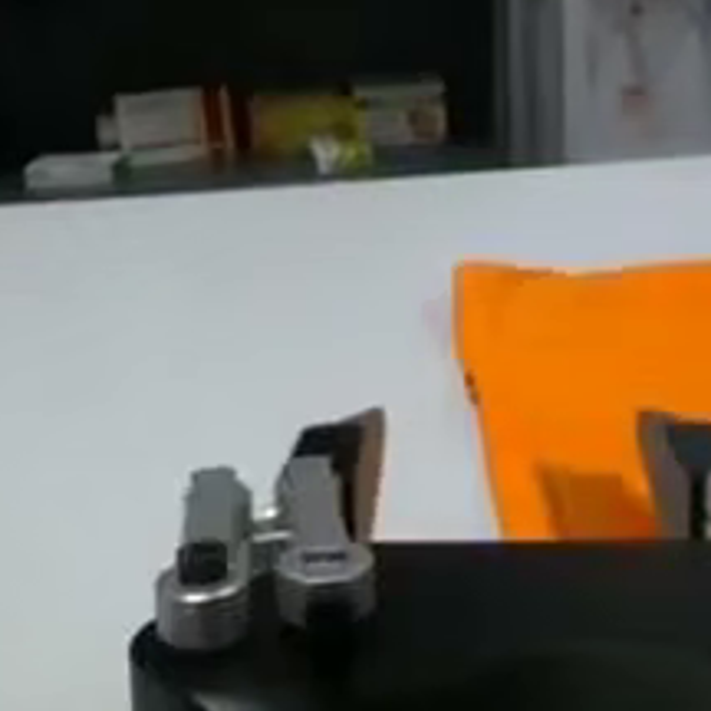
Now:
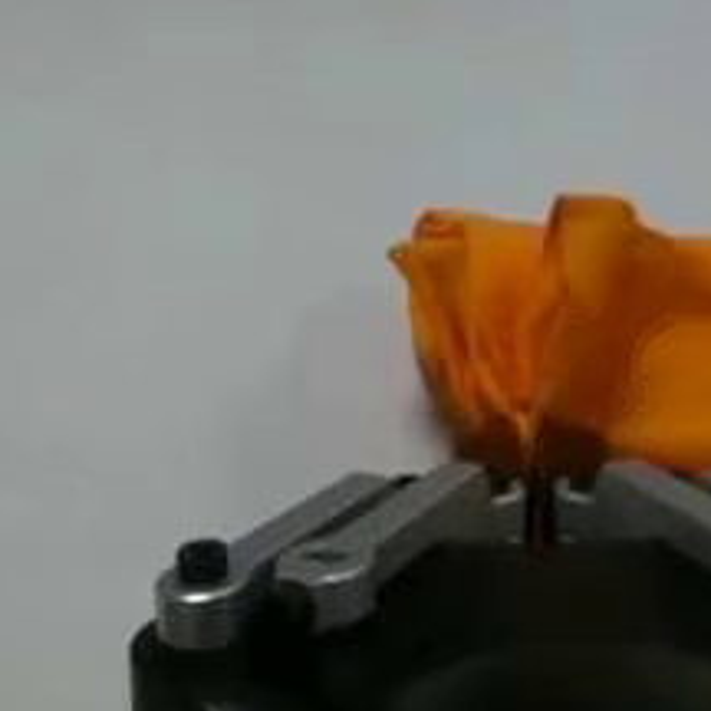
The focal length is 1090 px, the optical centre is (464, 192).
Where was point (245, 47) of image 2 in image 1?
[290, 433]
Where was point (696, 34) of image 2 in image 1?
out of view
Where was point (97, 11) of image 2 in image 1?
[119, 394]
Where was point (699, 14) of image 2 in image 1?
out of view
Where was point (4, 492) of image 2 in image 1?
out of view
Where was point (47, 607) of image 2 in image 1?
out of view
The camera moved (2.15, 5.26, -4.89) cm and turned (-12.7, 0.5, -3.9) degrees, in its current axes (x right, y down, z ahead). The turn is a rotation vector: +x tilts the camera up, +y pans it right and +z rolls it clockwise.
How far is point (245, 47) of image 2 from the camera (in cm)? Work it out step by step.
Match in image 1: (290, 433)
Lens distortion: small
With the camera's turn undone = (290, 433) rotated by (12.7, -0.5, 3.9) degrees = (277, 176)
Disparity in y = 176 - 47 = 129 px
Pixels from centre = 176 - 192 = -16 px
Depth = (focal length * move down - pixels from centre * move ahead) / disparity = (1090 * 5.26 - (-16) * (-4.89)) / 129 = (5733.4 - 78.24) / 129 = 5655.16 / 129 = 43.8 cm
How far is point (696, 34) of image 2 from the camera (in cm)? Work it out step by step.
Match in image 1: out of view, so can't triangulate
Estimated depth ≈ 45.5 cm
